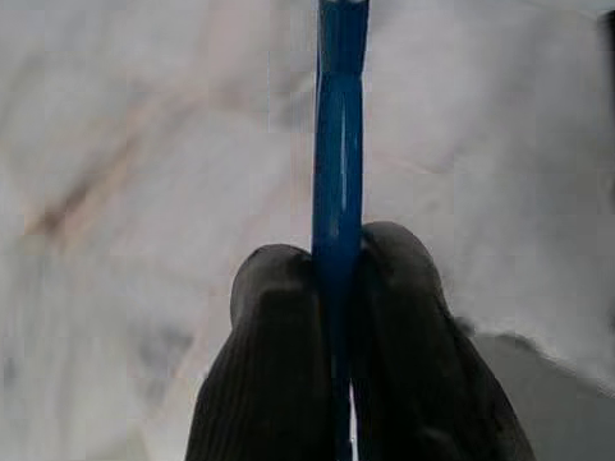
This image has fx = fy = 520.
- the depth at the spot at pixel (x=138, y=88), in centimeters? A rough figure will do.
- The camera is 74 centimeters from the spot at pixel (x=138, y=88).
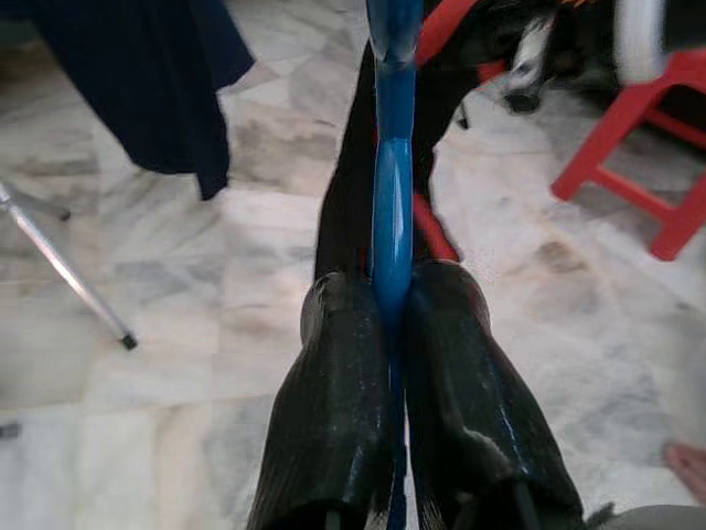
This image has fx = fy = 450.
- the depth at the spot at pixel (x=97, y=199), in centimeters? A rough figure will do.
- The camera is 121 centimeters from the spot at pixel (x=97, y=199).
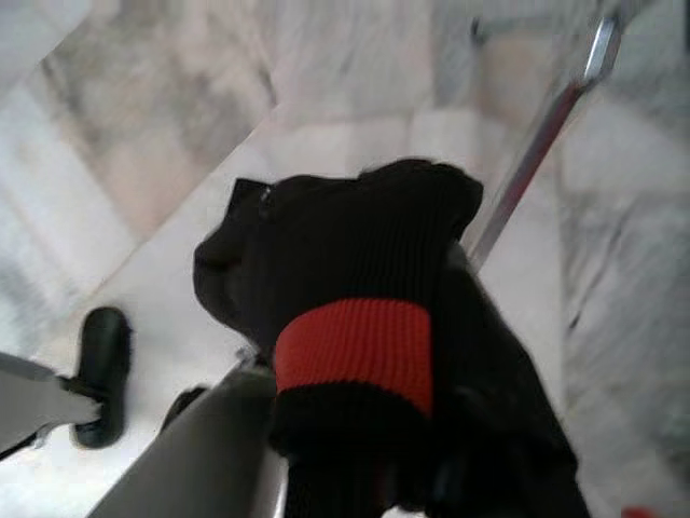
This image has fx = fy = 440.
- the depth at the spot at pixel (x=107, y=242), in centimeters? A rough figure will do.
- The camera is 65 centimeters from the spot at pixel (x=107, y=242).
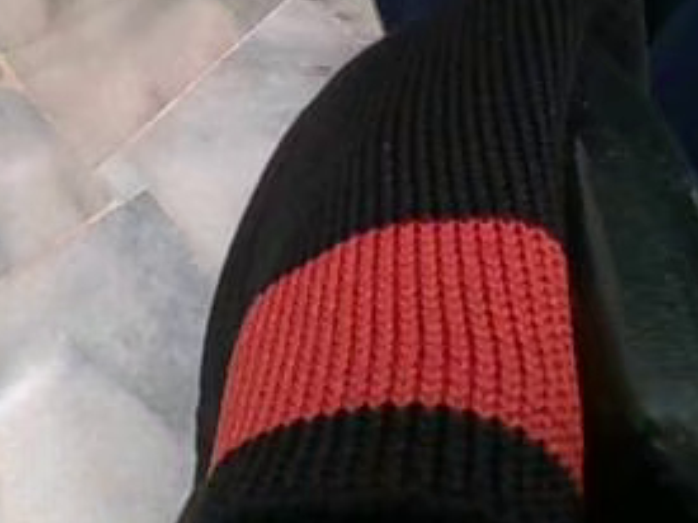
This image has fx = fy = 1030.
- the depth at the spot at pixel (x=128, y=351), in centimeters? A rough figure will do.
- The camera is 80 centimeters from the spot at pixel (x=128, y=351).
